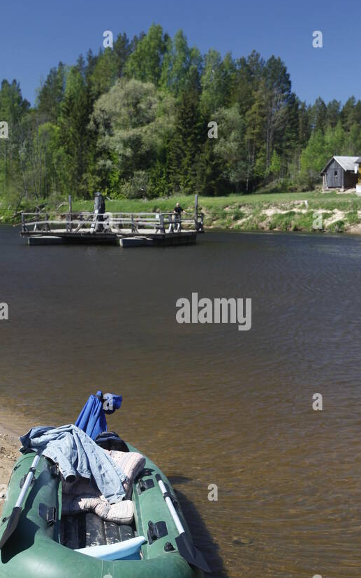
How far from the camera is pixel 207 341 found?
53.6 feet

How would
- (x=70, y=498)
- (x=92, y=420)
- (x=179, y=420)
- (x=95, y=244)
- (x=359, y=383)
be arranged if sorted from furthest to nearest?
(x=95, y=244)
(x=359, y=383)
(x=179, y=420)
(x=92, y=420)
(x=70, y=498)

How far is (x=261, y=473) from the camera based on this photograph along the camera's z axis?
8718 millimetres

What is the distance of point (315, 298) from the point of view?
76.3 feet

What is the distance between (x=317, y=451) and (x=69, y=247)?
39302 millimetres

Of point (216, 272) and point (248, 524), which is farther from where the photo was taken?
point (216, 272)

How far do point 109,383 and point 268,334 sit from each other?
19.0ft

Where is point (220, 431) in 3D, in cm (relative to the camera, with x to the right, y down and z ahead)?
(60, 210, 1024)

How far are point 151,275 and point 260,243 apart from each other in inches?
669

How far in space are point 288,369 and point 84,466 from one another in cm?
769

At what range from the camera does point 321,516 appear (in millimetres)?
7553

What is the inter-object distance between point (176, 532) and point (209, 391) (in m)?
6.56

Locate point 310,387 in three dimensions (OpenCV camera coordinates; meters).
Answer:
(2.35, 1.78, 12.57)

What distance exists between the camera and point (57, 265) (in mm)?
35116

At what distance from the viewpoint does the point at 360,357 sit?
1494 cm

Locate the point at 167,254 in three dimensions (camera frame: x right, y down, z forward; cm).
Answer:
(-75, -194, 4077)

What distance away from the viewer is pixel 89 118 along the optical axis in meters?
77.3

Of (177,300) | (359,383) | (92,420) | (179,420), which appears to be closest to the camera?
(92,420)

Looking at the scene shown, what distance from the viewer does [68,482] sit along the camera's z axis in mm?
6578

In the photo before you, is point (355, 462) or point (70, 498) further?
point (355, 462)

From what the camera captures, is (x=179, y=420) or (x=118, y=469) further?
(x=179, y=420)

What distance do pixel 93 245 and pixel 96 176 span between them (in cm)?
2980

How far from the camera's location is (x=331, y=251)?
1589 inches
